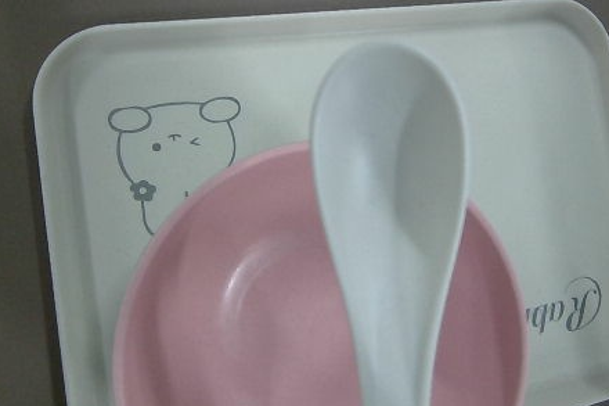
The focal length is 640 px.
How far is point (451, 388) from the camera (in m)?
0.24
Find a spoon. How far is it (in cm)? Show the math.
Location: (389, 143)
Opposite edges: (330, 248), (456, 248)
Size in pixels = 456 - 330 = 126 px
True size: about 3.2 cm
Distance from the camera = focal length * true size / size in pixels = 640 * 3.2 / 126 = 16.3 cm
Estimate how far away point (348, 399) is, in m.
0.27
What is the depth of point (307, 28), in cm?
32.5
